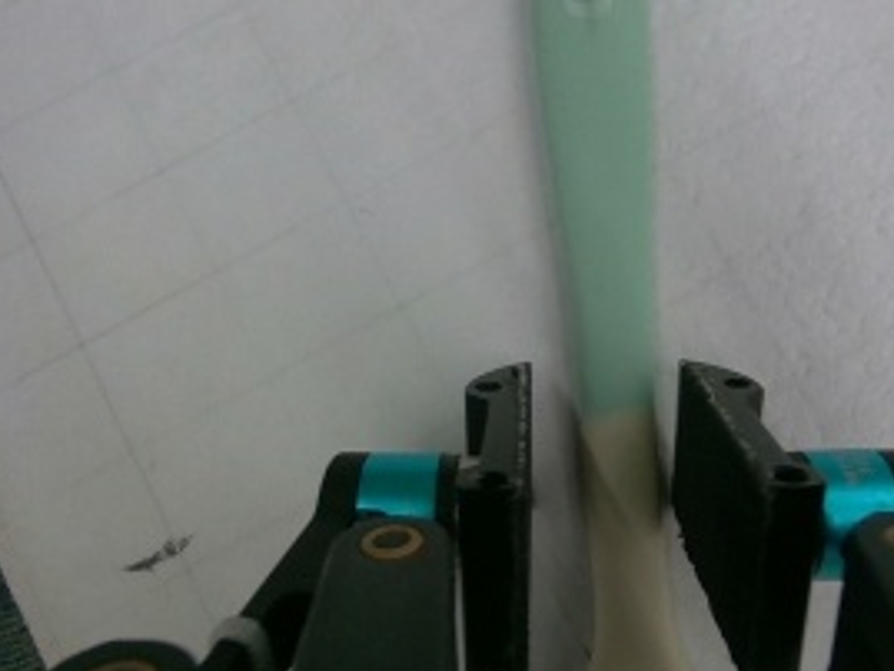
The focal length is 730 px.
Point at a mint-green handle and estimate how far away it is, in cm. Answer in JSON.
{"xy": [603, 107], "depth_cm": 11.5}
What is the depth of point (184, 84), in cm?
11.8
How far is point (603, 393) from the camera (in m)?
0.11
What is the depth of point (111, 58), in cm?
11.9
